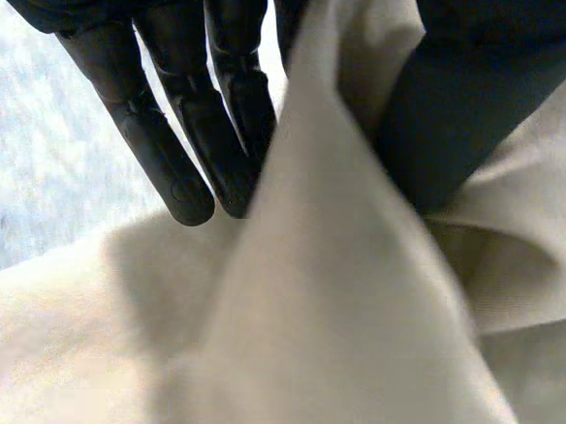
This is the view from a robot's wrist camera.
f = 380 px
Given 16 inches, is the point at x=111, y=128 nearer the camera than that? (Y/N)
N

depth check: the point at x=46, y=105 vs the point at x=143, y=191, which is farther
point at x=143, y=191

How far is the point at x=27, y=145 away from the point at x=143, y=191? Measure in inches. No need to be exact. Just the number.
6

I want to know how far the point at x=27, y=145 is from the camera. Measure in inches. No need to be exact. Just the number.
19

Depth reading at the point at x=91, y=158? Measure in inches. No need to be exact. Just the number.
21

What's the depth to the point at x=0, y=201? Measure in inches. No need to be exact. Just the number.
19

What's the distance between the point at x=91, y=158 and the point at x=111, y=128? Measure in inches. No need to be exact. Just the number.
2

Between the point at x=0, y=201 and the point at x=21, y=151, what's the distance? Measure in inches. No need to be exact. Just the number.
3

